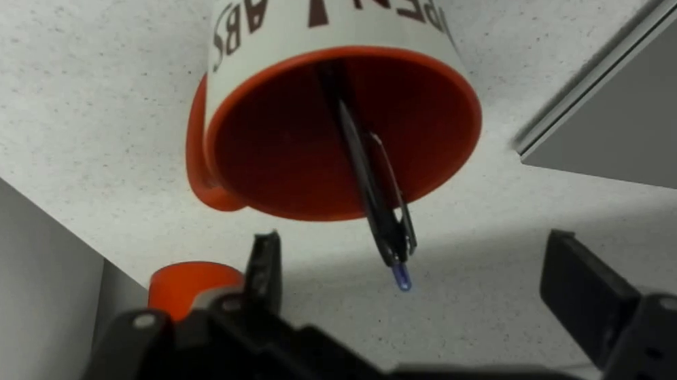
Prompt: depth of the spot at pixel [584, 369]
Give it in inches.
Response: 16.4 in

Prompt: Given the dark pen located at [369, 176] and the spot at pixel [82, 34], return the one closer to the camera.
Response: the dark pen located at [369, 176]

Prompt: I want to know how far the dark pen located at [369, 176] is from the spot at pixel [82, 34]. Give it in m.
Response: 0.147 m

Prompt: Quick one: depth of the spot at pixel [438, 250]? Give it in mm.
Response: 438 mm

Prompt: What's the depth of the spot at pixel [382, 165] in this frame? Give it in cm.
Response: 18.0 cm

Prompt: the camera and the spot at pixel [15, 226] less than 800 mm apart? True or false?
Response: true

